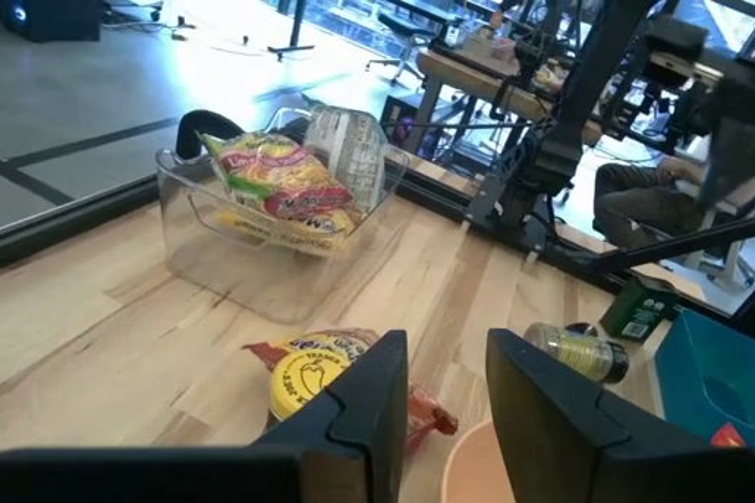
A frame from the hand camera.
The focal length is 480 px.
**Question:** Give the along-axis distance from the fingertip plane to the packet at (346, 342). Measure in inches.
**Answer:** 8.4

**Question:** Say whether the arm needs to shift left or right to align with the packet at (346, 342).
**Answer:** left

